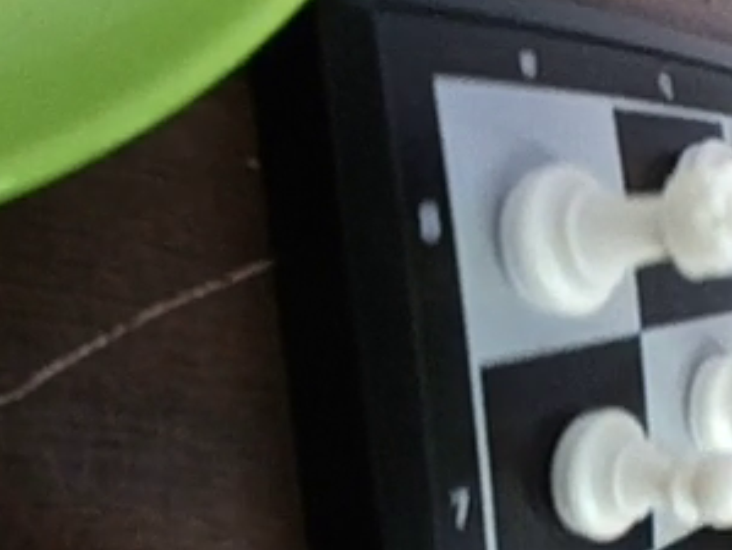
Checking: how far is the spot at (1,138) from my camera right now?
Maybe 6.4 cm.
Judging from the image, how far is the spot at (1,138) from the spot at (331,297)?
It's about 4.1 cm.
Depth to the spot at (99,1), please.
7.5 cm, roughly.
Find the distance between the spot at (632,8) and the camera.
Depth: 14.6 cm.
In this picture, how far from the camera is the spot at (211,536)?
Maybe 8.8 cm.
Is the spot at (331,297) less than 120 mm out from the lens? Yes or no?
Yes
